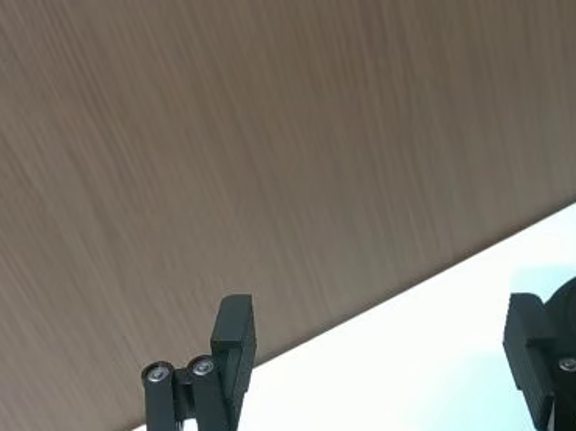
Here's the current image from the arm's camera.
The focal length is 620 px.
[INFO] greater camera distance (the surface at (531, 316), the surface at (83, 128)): the surface at (83, 128)
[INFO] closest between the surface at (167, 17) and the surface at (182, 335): the surface at (167, 17)
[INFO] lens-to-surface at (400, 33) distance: 38 centimeters
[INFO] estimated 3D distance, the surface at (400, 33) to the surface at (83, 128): 20 centimeters
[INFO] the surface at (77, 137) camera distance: 34 centimeters
